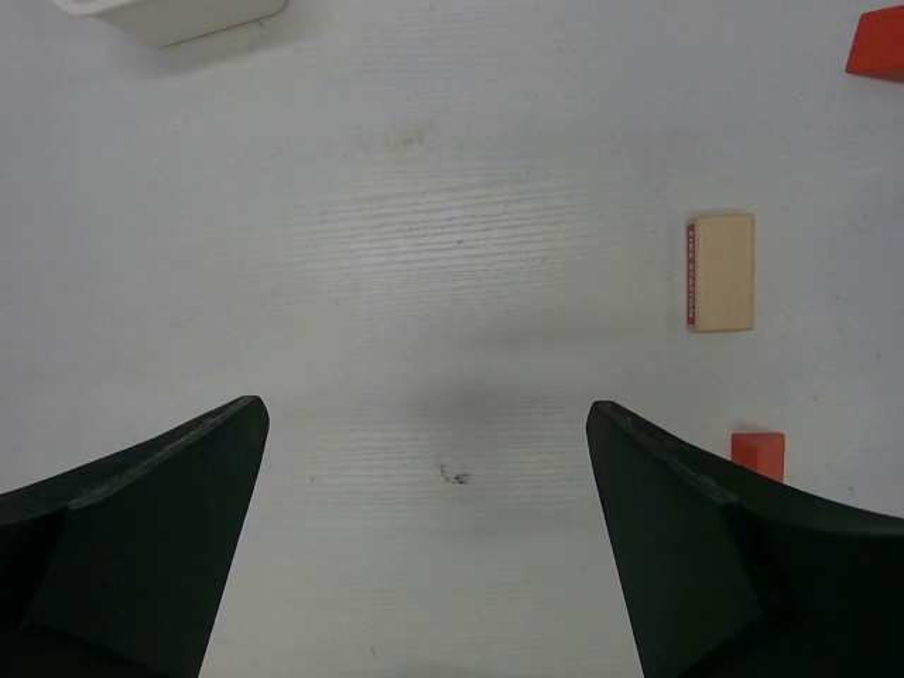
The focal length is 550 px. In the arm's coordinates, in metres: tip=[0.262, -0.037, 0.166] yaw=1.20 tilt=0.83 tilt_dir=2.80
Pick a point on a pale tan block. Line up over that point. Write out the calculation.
Pale tan block: at (721, 240)
Where the gripper would land: (446, 364)
Gap right in the picture ~ 0.139 m
Gap up in the picture ~ 0.065 m
Picture right, in the arm's axes = (cos(yaw), sin(yaw)) = (cos(1.20), sin(1.20)) = (0.362, 0.932)
Picture up, in the arm's axes = (-sin(yaw), cos(yaw)) = (-0.932, 0.362)
Move = gap right * picture right + gap up * picture up = 0.139 * (0.362, 0.932) + 0.065 * (-0.932, 0.362) = (-0.010, 0.153) m
New position = tip + move = (0.262, -0.037) + (-0.010, 0.153) = (0.252, 0.116) m
Distance to move = sqrt((-0.010)**2 + 0.153**2) = 0.153 m
Lined up already (within 0.02 m)? 0.153 >= 0.02, so no
